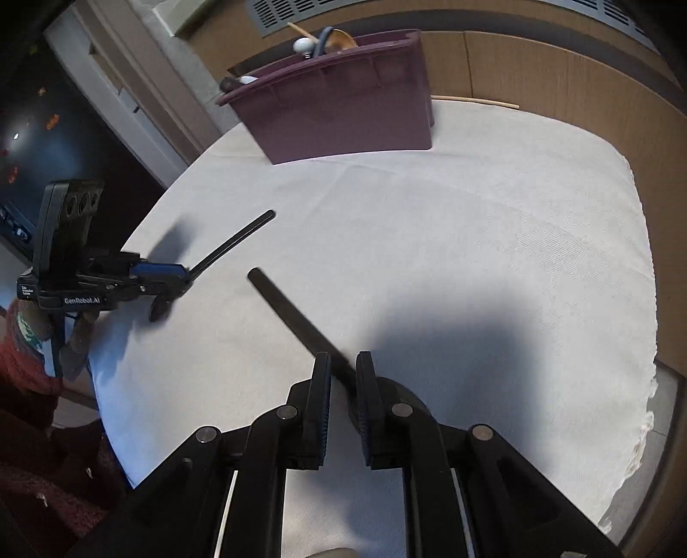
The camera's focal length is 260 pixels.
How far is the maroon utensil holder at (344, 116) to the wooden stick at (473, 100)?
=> ~172 mm
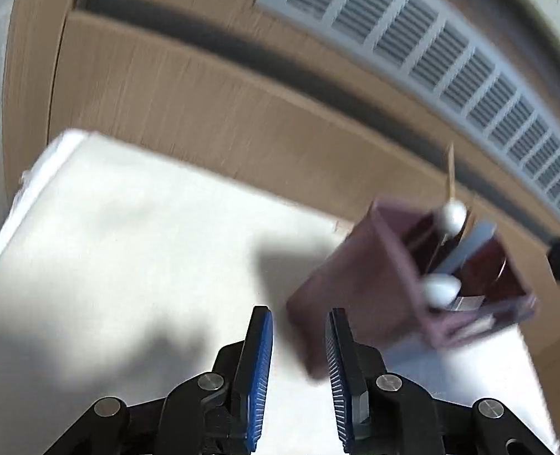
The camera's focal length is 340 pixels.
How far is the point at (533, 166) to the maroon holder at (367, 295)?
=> ~292 mm
